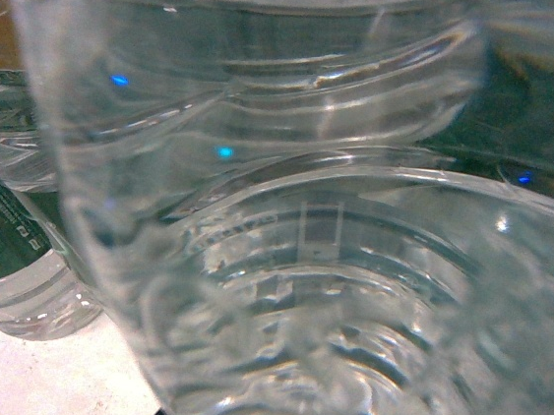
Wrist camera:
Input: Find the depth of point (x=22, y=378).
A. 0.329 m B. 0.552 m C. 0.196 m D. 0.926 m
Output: C
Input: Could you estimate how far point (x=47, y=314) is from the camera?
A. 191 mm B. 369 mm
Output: A
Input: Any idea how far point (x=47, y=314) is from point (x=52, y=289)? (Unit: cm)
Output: 1.9 cm
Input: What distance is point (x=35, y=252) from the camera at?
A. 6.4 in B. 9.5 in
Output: A
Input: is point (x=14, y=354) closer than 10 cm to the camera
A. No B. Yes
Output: A
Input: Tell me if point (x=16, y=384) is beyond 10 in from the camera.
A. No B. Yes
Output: A
